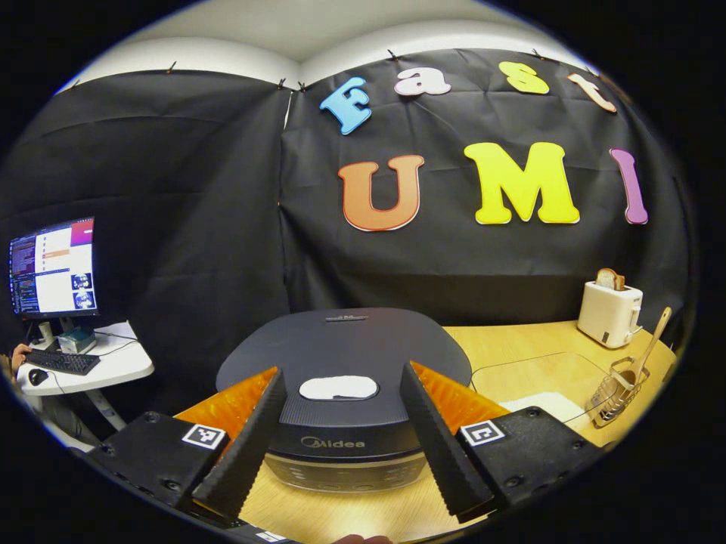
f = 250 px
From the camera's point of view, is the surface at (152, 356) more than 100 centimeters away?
no
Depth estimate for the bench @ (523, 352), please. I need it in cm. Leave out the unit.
43.4
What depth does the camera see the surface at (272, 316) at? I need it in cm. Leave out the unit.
88.2
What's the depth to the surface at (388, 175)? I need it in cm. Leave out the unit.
73.2
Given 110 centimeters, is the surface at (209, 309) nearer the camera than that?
yes
